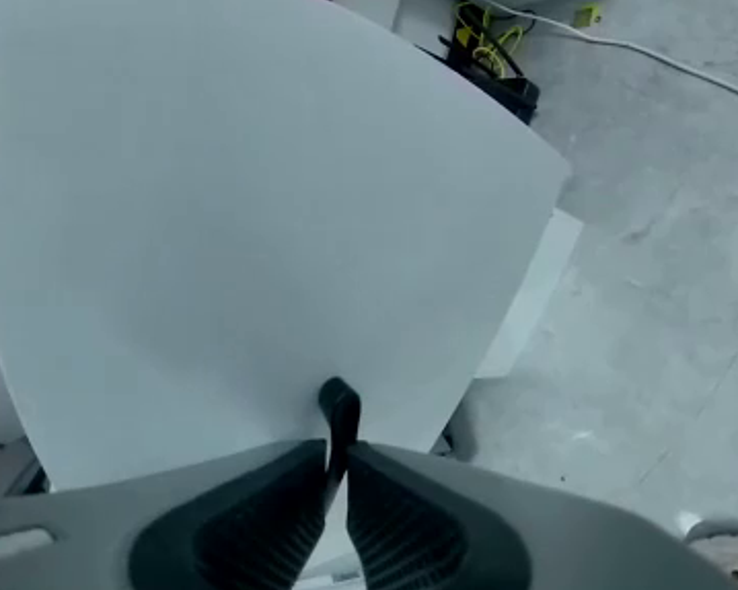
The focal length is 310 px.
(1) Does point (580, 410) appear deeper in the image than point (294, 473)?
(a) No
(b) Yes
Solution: (b) Yes
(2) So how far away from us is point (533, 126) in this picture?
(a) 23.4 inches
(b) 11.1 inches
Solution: (a) 23.4 inches
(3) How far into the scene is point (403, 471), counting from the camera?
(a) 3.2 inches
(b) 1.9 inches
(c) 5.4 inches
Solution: (a) 3.2 inches
